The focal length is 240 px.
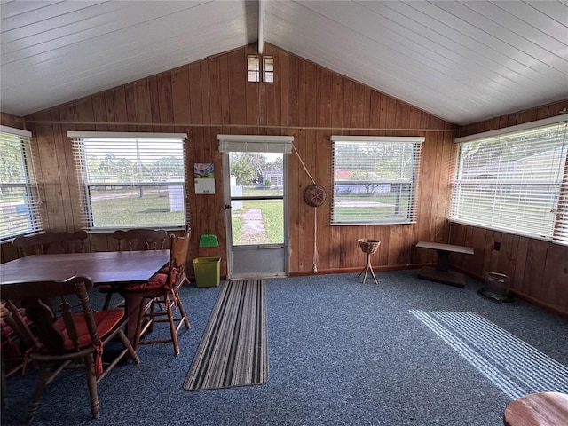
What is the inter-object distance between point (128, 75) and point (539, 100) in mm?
4541

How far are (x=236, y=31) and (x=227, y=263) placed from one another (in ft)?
9.38

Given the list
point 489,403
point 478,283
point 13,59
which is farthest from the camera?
point 478,283

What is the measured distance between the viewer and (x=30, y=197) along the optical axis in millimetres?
2916

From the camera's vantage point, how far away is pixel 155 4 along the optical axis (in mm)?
1873

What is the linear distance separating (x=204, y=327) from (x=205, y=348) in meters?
0.30

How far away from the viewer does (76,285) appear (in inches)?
49.9

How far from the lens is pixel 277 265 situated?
3557 mm

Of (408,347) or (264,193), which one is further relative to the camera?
(264,193)

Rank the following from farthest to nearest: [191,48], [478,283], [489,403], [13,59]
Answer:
[478,283], [191,48], [13,59], [489,403]

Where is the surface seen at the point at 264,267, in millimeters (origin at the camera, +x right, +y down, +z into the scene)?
(-279, 798, 3539)

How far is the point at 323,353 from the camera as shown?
6.38 ft

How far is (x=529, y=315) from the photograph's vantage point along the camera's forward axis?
250 cm

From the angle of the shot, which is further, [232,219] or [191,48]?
[232,219]

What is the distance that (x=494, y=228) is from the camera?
10.3 ft

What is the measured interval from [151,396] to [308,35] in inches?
137

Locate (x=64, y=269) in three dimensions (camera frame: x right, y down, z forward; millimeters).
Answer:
(-1651, 424, 1820)

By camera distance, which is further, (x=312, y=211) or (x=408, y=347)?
(x=312, y=211)

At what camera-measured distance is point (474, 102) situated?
290 centimetres

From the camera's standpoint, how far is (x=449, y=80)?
8.60ft

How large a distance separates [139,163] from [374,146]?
320cm

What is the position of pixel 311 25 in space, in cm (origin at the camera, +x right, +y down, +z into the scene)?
(27, -190, 245)

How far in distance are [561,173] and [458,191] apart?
1.19m
